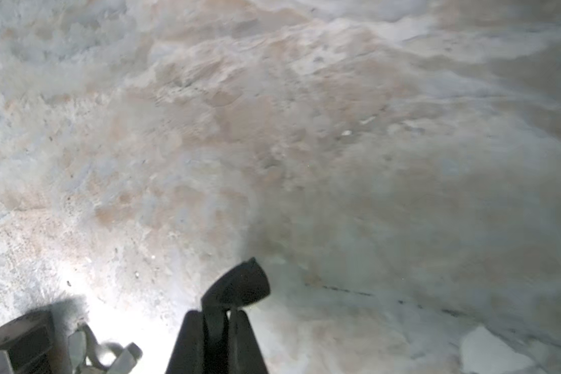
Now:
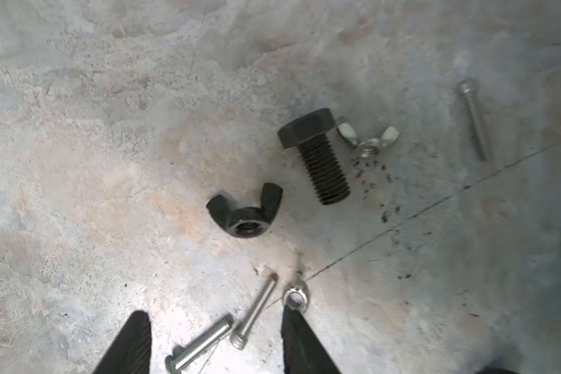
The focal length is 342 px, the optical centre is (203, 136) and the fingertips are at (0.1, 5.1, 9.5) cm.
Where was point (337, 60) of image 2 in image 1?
[89, 243]
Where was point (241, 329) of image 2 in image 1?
out of view
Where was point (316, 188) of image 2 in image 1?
out of view
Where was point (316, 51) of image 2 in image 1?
[69, 224]
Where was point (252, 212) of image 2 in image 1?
out of view
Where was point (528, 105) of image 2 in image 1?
[288, 361]
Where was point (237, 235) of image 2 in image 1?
out of view
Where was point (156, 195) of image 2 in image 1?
out of view
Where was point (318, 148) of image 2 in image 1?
[33, 373]
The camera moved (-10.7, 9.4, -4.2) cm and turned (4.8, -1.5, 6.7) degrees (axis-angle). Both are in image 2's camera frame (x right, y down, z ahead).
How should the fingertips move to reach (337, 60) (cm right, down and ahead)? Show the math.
Match in image 1: (89, 243)
Lens distortion: small
Without the rotation = (89, 243) rotated by (-4.8, 1.5, -6.7) degrees = (111, 287)
Disparity in y = 287 - 60 = 227 px
Pixels from centre = 287 - 136 = 151 px
Depth = (focal length · move down - pixels from centre · move ahead) / disparity = (342 · 9.4 - 151 · (-4.2)) / 227 = (3214.8 - (-634.2)) / 227 = 3849 / 227 = 17.0 cm
Right of the camera ≈ 6.6 cm
Down from the camera ≈ -3.5 cm
From the fingertips = (right, down, depth) - fingertips = (6.6, -3.5, 17.0) - (0.1, 5.1, 9.5) = (6.5, -8.6, 7.5) cm
Is that point where the fingertips would close? no
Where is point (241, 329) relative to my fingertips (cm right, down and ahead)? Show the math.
Match in image 1: out of view, so can't triangulate
Depth ≈ 17.0 cm
Right of the camera ≈ 1.9 cm
Down from the camera ≈ 9.0 cm
From the fingertips = (right, down, depth) - fingertips = (1.9, 9.0, 17.0) - (0.1, 5.1, 9.5) = (1.8, 3.9, 7.5) cm
Is that point where the fingertips would close? no
